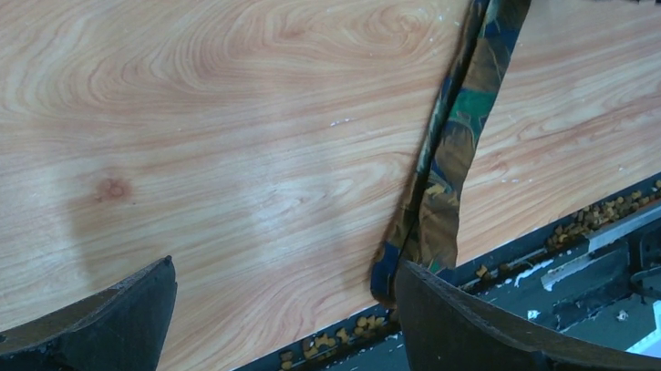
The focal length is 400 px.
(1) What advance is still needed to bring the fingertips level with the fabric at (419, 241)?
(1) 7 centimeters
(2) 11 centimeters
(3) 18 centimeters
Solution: 1
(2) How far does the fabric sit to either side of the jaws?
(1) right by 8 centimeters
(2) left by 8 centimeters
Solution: 1
